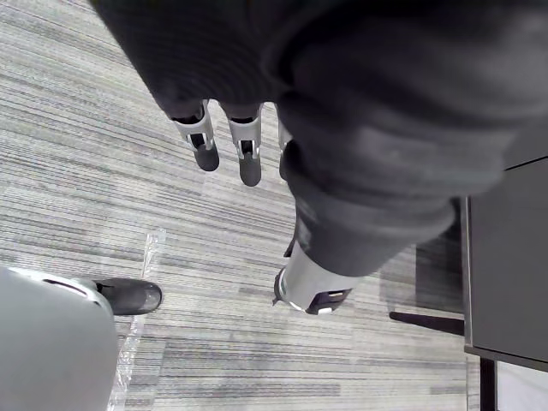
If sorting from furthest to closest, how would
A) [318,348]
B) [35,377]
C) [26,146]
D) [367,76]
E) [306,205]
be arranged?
[318,348], [26,146], [35,377], [306,205], [367,76]

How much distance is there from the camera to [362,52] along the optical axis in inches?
1.83

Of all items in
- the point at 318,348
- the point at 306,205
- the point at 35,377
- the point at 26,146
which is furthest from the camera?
the point at 318,348

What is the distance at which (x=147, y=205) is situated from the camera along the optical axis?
53.8cm

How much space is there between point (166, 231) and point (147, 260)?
0.224 ft

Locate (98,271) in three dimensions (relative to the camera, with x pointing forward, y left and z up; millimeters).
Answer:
(489, 345, -106)

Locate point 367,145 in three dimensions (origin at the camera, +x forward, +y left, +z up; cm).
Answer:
(5.4, -1.8, 1.5)

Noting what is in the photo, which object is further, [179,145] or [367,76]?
[179,145]

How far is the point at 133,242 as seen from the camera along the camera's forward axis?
0.519 meters

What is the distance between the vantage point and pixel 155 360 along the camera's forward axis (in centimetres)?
51.5

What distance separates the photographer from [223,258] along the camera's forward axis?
594 millimetres

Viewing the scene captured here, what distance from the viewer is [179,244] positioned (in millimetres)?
561

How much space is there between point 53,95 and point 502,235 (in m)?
0.967

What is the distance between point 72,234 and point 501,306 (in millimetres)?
864

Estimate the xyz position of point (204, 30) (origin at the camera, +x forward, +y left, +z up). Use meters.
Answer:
(0.061, 0.018, 0.043)

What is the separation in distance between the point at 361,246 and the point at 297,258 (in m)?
0.035

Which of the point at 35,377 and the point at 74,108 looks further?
the point at 74,108

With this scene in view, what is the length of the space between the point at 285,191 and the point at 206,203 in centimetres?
20.5

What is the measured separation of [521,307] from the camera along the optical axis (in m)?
0.509

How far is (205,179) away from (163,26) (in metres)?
0.559

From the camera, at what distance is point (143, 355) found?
0.509 m

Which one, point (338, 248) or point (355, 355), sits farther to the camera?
point (355, 355)

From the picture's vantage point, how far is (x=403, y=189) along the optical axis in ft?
0.205
